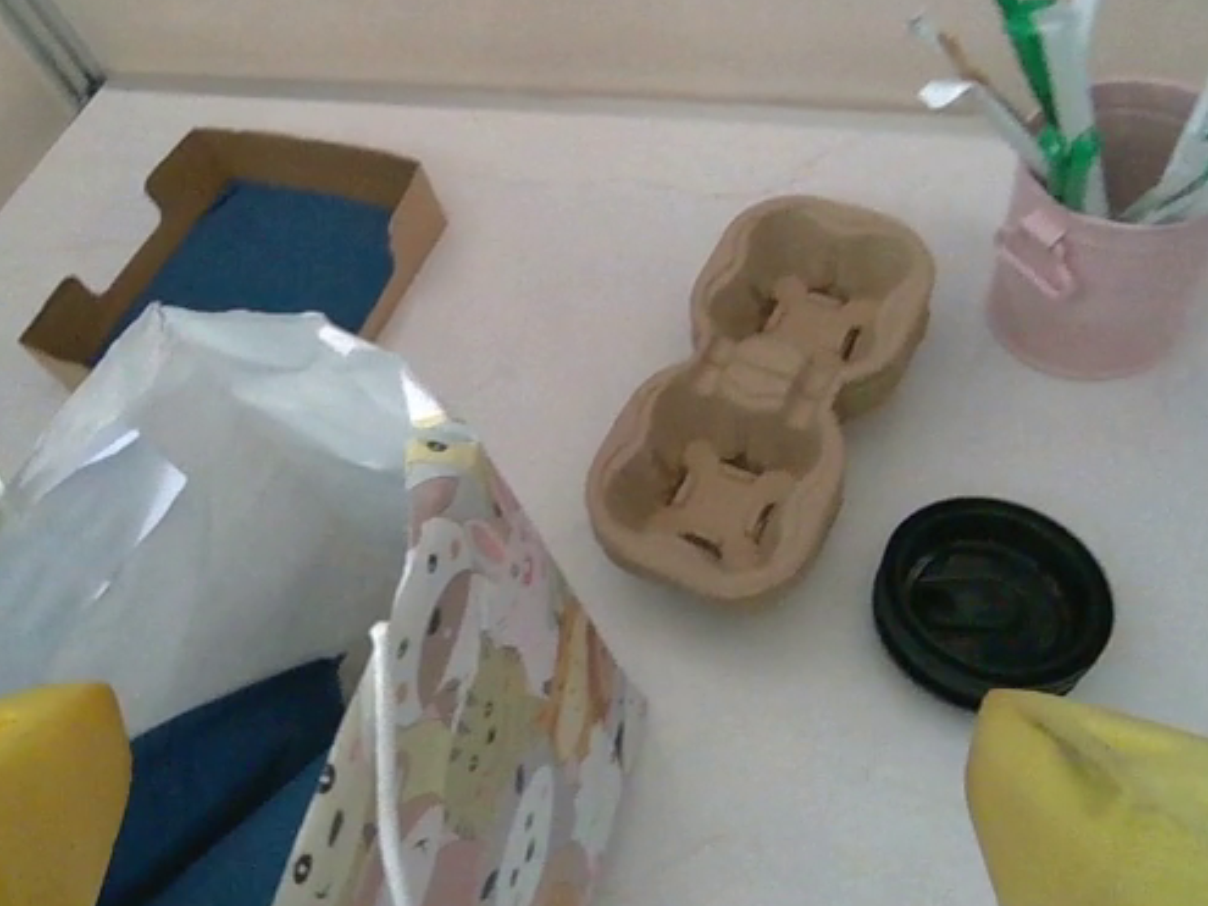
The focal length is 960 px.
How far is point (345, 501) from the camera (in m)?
0.35
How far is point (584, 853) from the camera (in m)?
0.37
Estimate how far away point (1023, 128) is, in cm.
40.0
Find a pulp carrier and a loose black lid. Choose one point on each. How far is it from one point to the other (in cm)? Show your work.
Pulp carrier: pixel (760, 404), depth ≈ 44.1 cm
Loose black lid: pixel (992, 601), depth ≈ 41.2 cm
Gap across the image ≈ 12.7 cm
Depth gap = 44.1 - 41.2 = 2.9 cm
Distance = sqrt(gap across the image^2 + depth gap^2) = sqrt(12.7^2 + 2.9^2) = 13.0 cm
